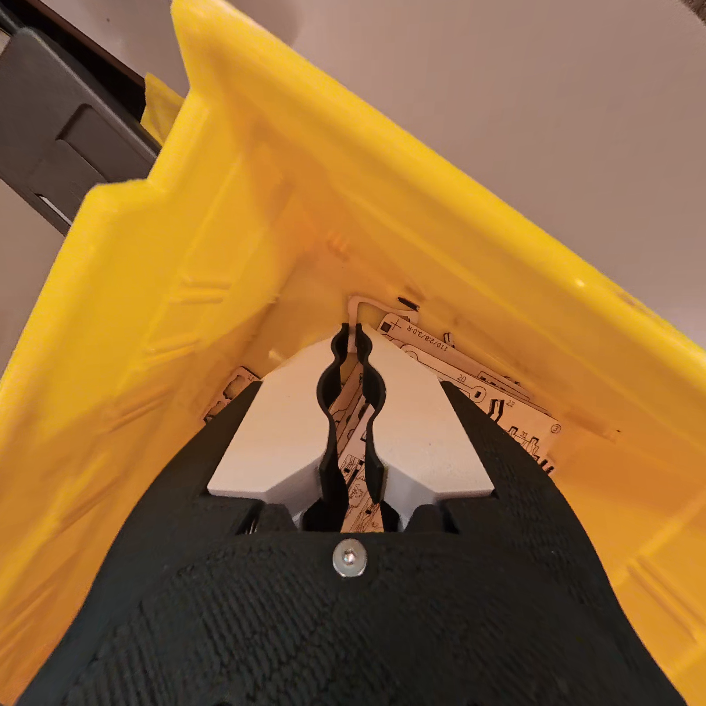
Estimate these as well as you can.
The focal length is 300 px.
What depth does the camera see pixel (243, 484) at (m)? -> 0.066 meters
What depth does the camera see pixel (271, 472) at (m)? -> 0.069 meters
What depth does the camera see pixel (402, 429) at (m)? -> 0.079 meters
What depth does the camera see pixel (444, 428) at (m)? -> 0.079 meters
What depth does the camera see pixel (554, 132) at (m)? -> 0.137 meters
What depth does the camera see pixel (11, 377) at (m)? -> 0.058 meters
